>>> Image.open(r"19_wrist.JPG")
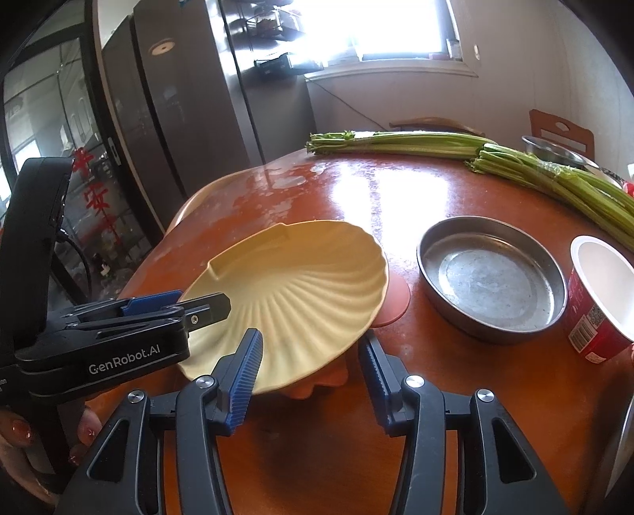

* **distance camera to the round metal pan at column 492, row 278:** 17cm
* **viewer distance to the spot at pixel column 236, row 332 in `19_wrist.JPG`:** 15cm
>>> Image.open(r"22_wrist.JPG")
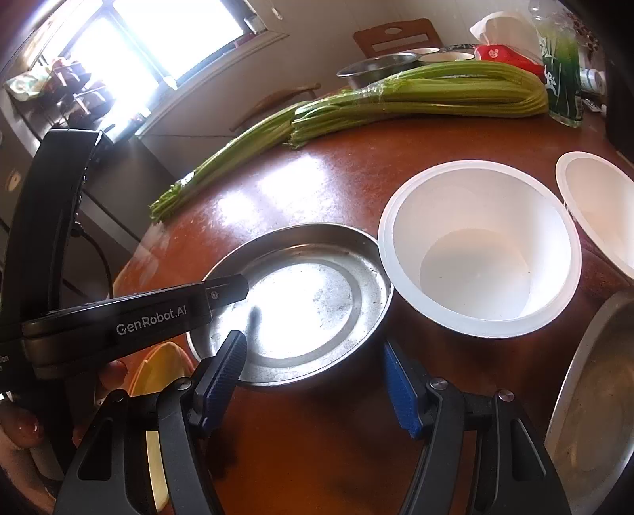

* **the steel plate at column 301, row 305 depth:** 16cm
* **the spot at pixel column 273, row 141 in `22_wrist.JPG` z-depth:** 38cm
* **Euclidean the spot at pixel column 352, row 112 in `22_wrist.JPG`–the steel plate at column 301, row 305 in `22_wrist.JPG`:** 29cm
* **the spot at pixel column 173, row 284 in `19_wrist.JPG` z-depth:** 25cm
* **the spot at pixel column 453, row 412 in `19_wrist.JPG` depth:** 6cm
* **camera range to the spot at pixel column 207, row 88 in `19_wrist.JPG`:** 63cm
